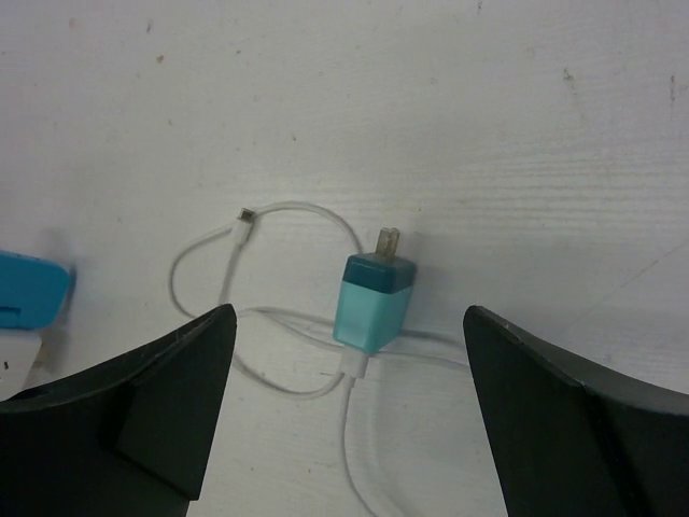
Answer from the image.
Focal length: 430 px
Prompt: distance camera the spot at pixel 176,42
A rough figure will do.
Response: 30 cm.

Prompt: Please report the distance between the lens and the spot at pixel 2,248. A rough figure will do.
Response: 40 cm.

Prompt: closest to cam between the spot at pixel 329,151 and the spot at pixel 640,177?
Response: The spot at pixel 640,177.

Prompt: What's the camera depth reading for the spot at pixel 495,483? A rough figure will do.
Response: 22 cm.

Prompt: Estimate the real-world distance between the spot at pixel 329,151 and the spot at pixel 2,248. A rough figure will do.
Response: 36 cm.

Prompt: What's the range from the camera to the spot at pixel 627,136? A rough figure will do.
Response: 19 cm.

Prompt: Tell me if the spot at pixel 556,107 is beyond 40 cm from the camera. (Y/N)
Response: N.

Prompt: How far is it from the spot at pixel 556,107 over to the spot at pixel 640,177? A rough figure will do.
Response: 5 cm.

